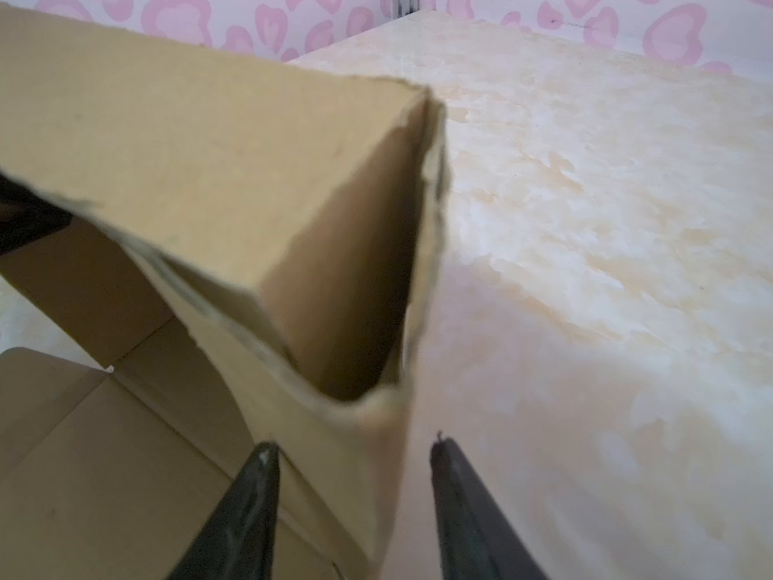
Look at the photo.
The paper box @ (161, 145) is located 7.9 centimetres from the end effector's fingertips.
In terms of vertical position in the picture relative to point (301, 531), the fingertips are further up.
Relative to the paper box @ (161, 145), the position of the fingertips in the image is lower.
